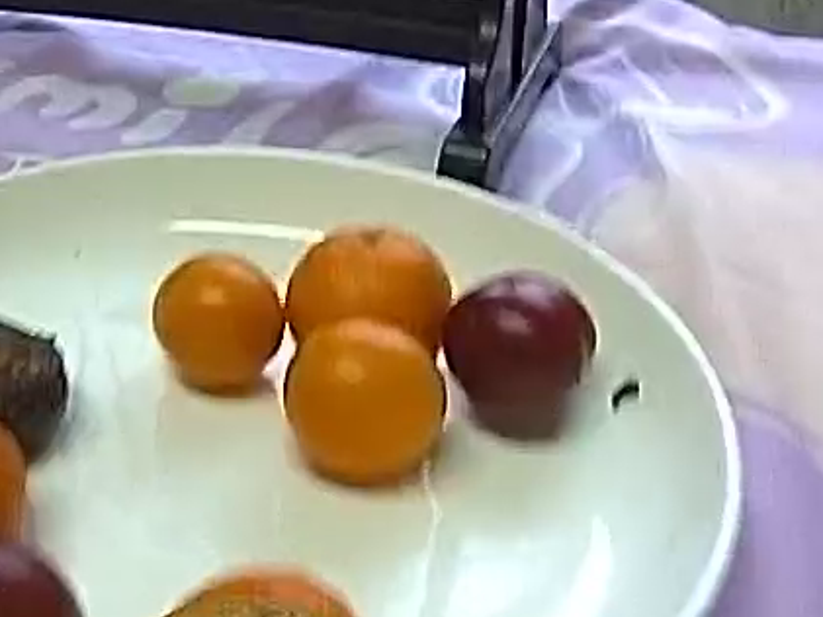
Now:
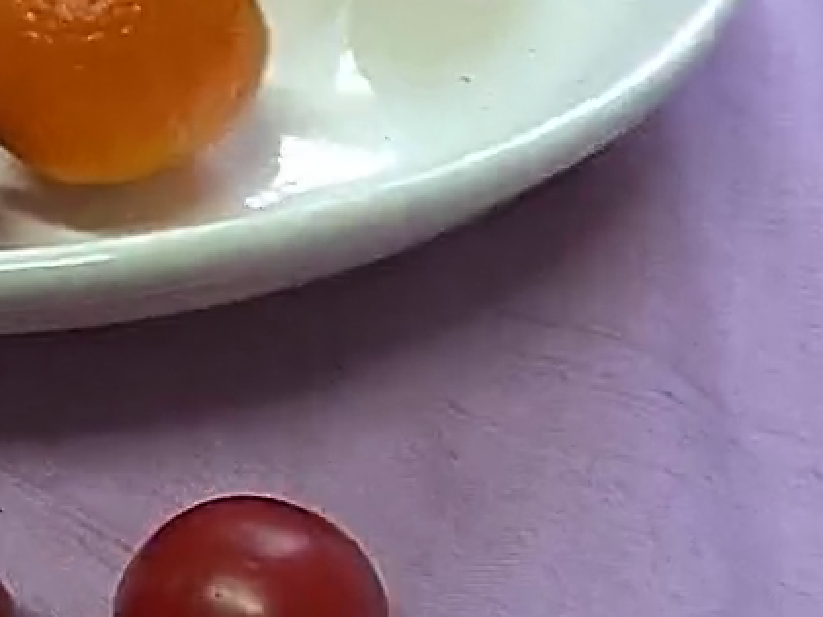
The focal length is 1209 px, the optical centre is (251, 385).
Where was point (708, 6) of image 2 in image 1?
[709, 575]
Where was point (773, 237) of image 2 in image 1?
out of view
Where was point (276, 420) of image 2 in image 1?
out of view
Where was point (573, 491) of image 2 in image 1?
out of view
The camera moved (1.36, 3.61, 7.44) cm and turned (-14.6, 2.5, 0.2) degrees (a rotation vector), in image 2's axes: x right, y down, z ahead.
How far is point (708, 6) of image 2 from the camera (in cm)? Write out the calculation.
Match in image 1: (709, 575)
Lens distortion: too large to triangulate
Estimated depth ≈ 15.6 cm
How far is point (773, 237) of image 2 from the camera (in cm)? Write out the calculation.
Match in image 1: out of view, so can't triangulate
Estimated depth ≈ 17.7 cm
